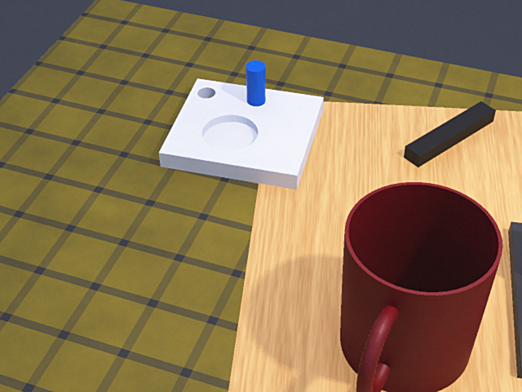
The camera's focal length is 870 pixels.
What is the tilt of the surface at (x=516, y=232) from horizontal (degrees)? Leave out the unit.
1
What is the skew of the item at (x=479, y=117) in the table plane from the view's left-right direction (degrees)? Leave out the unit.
39
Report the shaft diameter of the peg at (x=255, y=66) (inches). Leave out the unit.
0.7
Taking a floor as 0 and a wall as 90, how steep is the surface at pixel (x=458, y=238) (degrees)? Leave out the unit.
89
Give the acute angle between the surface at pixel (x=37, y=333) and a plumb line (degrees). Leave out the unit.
90
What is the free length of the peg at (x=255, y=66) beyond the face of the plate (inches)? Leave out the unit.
1.5
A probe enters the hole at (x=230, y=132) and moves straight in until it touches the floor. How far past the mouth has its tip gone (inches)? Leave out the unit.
0.3
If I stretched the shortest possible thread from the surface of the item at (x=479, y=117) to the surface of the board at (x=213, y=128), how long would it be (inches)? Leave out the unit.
3.2
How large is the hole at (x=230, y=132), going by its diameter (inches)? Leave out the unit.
1.9
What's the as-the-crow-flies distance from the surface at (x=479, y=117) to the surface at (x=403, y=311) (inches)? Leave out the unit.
12.1
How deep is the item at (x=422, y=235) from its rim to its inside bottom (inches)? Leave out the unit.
4.0
